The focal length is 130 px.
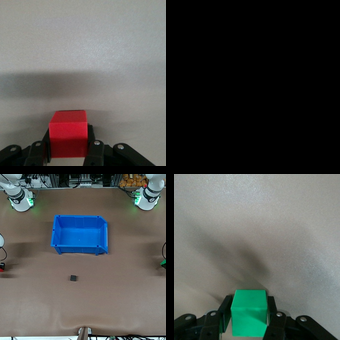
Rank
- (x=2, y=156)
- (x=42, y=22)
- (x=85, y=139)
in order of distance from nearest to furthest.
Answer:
(x=2, y=156), (x=85, y=139), (x=42, y=22)

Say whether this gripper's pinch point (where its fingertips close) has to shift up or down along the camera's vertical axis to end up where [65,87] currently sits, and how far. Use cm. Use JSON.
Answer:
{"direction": "up", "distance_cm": 5.6}

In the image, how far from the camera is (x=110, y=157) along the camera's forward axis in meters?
0.104

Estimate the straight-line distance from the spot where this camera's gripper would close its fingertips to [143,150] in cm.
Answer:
9.2

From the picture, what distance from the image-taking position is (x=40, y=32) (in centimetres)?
14.3

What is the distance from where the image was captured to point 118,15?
0.479 feet

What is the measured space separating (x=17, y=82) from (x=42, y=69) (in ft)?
0.102

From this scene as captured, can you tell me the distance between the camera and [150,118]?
0.160 m

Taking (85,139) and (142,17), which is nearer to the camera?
(85,139)

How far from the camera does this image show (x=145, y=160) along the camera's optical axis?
0.093 m

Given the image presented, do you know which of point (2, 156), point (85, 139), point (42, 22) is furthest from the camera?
point (42, 22)

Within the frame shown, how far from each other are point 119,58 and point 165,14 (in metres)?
0.070

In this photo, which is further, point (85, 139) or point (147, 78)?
point (147, 78)

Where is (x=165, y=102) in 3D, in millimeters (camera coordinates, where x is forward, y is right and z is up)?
(159, 98, -23)

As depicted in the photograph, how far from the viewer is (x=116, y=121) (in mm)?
158

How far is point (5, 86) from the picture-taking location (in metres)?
0.147

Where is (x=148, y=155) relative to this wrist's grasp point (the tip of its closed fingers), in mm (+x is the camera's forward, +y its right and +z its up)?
(2, 96, -29)

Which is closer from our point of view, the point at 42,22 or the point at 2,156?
the point at 2,156

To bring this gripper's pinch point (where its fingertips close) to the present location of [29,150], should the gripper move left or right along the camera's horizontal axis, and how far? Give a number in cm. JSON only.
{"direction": "left", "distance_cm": 2.8}

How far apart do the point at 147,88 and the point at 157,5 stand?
3.62 inches

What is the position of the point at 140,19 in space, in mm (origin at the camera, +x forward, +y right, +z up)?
(148, 64, 70)

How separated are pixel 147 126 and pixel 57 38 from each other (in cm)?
14.7

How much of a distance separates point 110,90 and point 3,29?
13.5 centimetres

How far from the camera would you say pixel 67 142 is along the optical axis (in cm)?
12.0

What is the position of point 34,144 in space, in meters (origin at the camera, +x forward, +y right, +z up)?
(0.115, -0.043, -0.053)

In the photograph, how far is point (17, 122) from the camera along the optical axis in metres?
0.152

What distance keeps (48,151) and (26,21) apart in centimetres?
13.4
